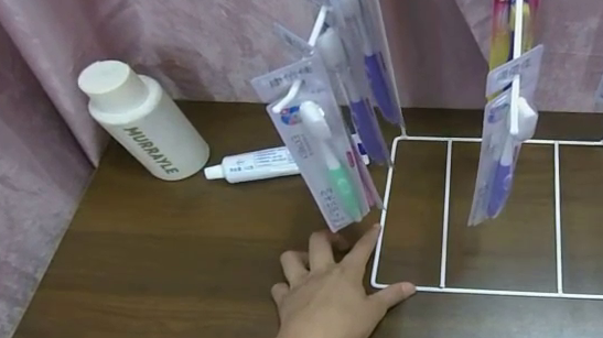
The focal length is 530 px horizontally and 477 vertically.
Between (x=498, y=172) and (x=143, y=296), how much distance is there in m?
0.398

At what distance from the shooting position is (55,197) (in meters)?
0.674

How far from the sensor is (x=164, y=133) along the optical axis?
629 millimetres

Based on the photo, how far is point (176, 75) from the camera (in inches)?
28.47

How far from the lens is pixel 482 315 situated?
0.483m

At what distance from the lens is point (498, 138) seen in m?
0.350

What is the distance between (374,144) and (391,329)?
200 millimetres

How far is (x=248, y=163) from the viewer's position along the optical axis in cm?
64.2

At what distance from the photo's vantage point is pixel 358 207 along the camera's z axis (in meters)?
0.470

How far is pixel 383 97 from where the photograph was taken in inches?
20.27

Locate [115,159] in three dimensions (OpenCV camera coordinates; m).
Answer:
(-0.211, -0.011, 0.720)

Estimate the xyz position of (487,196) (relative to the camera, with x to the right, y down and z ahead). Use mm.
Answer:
(150, 24, 416)

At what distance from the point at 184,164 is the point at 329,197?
0.277 metres

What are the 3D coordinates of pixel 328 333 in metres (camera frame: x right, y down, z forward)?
(0.020, 0.144, 0.423)

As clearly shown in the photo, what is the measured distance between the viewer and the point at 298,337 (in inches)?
16.62
